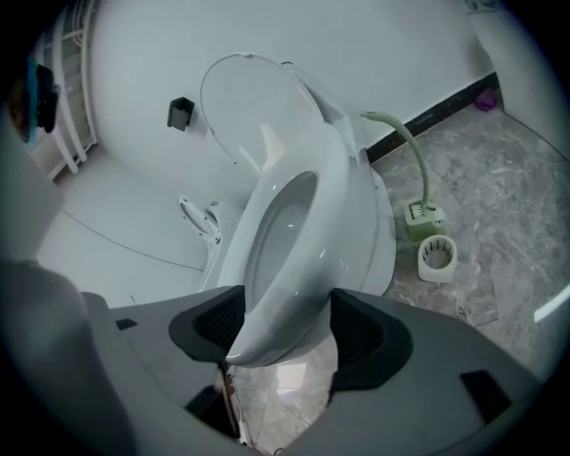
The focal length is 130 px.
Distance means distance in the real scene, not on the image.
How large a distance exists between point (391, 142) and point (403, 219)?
0.45m

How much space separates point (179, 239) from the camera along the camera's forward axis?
1.20 m

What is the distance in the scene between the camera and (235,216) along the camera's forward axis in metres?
0.85

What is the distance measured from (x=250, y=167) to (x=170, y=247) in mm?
1318

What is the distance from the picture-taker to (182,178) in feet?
3.43

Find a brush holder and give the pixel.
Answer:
(436, 257)

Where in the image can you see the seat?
[329,223]

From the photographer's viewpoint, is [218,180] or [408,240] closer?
[408,240]

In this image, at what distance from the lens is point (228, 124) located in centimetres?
39.0

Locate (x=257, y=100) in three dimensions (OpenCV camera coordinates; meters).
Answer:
(-0.084, -0.357, 0.307)

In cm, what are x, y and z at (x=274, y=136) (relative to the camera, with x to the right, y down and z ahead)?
(-3.7, -26.6, 37.5)

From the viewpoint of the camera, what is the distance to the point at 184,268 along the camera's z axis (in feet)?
3.76

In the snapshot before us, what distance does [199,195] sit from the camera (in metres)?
1.21

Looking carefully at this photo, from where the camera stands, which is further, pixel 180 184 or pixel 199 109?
pixel 180 184

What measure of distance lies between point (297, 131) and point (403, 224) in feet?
1.54

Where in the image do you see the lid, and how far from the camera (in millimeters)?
(259, 108), 324 millimeters

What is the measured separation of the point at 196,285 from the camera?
1158 millimetres

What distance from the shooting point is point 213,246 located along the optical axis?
3.247 ft

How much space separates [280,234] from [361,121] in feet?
2.15

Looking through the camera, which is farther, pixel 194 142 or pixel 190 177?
pixel 190 177
